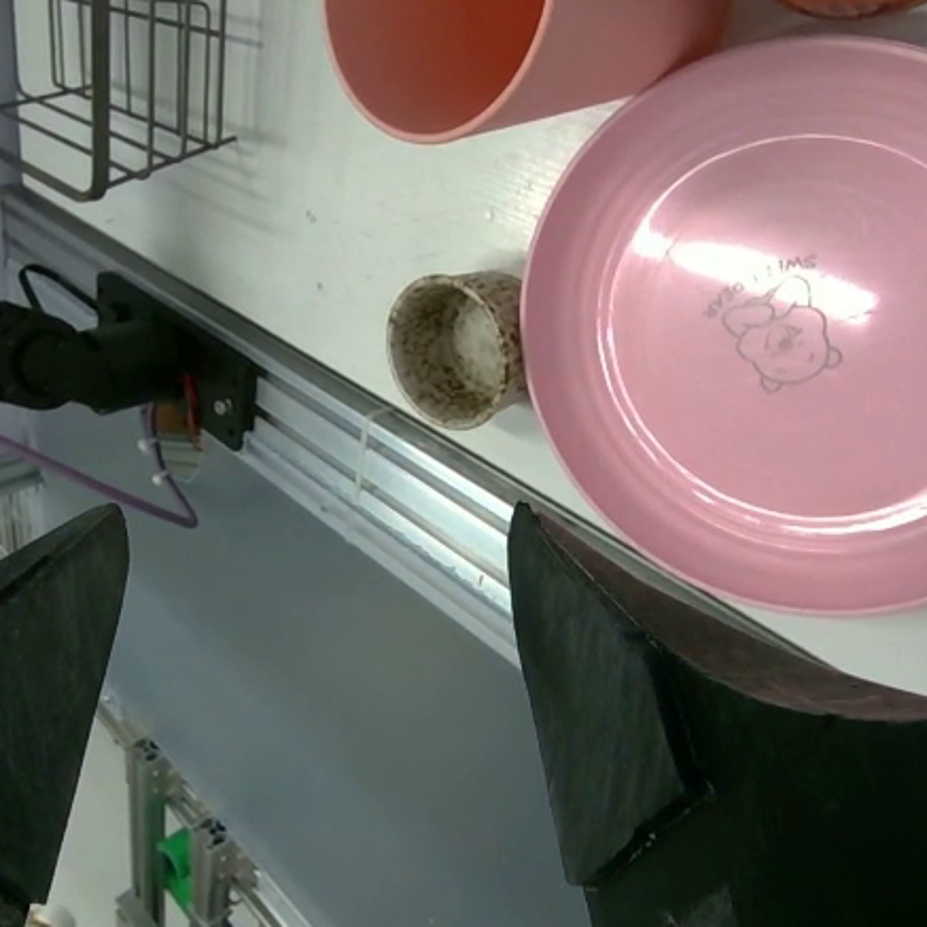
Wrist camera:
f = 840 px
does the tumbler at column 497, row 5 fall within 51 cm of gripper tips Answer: Yes
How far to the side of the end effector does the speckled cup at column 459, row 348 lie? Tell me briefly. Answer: Approximately 6.2 cm right.
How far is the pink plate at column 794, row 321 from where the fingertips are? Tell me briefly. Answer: approx 23.4 cm
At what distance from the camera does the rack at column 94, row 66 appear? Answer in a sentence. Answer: The camera is 40.9 cm from the rack at column 94, row 66.
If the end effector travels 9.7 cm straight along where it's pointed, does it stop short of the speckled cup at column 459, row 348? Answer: Yes
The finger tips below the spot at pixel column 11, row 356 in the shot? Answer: Yes.
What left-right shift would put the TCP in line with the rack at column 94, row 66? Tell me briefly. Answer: Estimate: 12.0 cm left.
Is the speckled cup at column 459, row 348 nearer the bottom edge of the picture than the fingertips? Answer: No.
